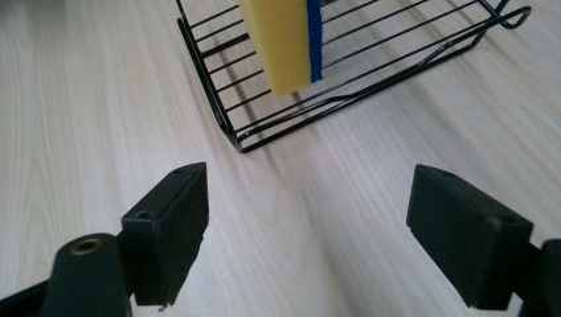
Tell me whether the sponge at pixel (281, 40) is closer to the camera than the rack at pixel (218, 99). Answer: yes
